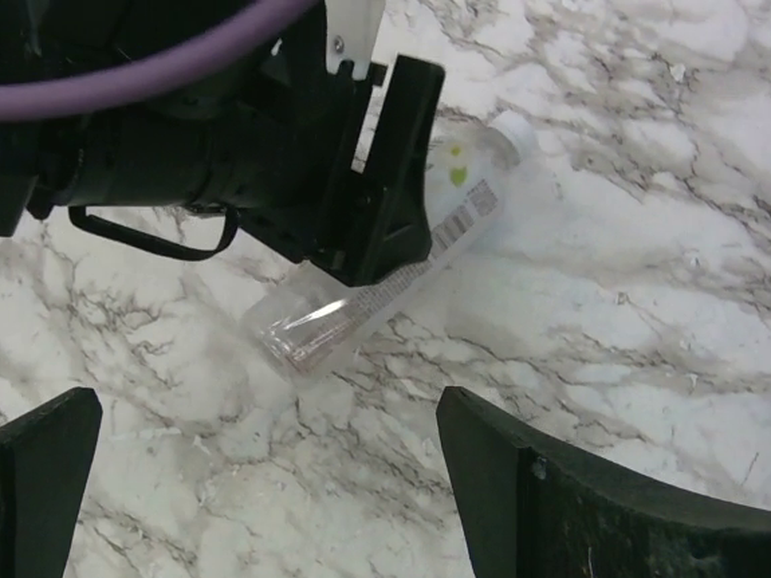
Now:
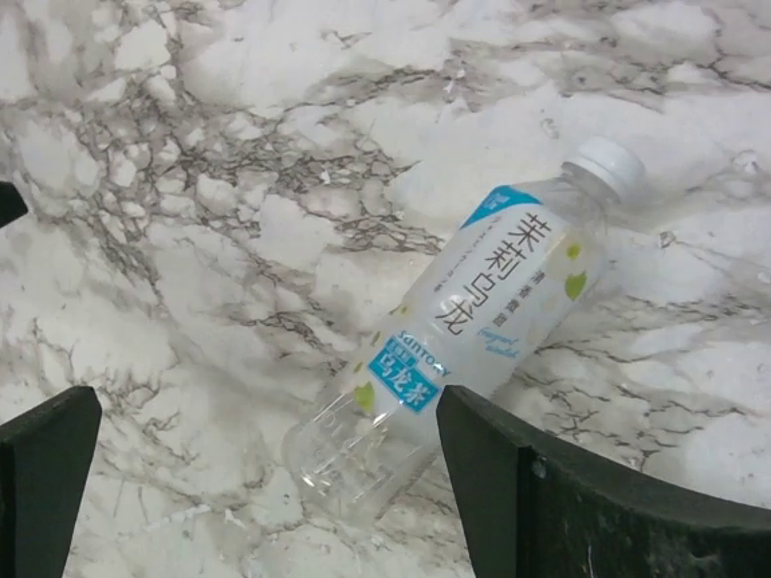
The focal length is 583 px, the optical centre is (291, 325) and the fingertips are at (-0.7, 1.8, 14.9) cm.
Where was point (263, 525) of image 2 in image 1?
[228, 455]
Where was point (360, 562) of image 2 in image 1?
[309, 502]
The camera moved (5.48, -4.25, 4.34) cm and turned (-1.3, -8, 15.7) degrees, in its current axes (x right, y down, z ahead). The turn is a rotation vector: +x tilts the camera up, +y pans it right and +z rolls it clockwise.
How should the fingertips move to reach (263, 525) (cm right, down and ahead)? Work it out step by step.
Match in image 1: (228, 455)
Lens distortion: small
With the camera's turn undone = (228, 455) rotated by (1.3, 8, -15.7) degrees = (344, 442)
Parallax in y = 442 - 525 = -83 px
Pixels from centre = 442 - 325 = 117 px
Depth = (focal length * move down - pixels from centre * move ahead) / parallax = (583 * (-4.25) - 117 * 4.34) / (-83) = (-2477.75 - 507.78) / (-83) = -2985.53 / (-83) = 36.0 cm
Right of the camera = (x - centre x) * depth / focal length = (263 - 291) * 36.0 / 583 = -1.7 cm
Down from the camera = (y - centre y) * depth / focal length = (525 - 325) * 36.0 / 583 = 12.3 cm
From the fingertips = (right, down, depth) - fingertips = (-1.7, 12.3, 36.0) - (-0.7, 1.8, 14.9) = (-1.0, 10.5, 21.1) cm
Between the fingers? no
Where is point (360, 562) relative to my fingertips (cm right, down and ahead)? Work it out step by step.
Match in image 1: (309, 502)
Lens distortion: small
With the camera's turn undone = (309, 502) rotated by (1.3, 8, -15.7) degrees = (436, 468)
Parallax in y = 468 - 562 = -94 px
Pixels from centre = 468 - 325 = 143 px
Depth = (focal length * move down - pixels from centre * move ahead) / parallax = (583 * (-4.25) - 143 * 4.34) / (-94) = (-2477.75 - 620.62) / (-94) = -3098.37 / (-94) = 33.0 cm
Right of the camera = (x - centre x) * depth / focal length = (360 - 291) * 33.0 / 583 = 3.9 cm
Down from the camera = (y - centre y) * depth / focal length = (562 - 325) * 33.0 / 583 = 13.4 cm
From the fingertips = (right, down, depth) - fingertips = (3.9, 13.4, 33.0) - (-0.7, 1.8, 14.9) = (4.6, 11.6, 18.1) cm
Between the fingers? no
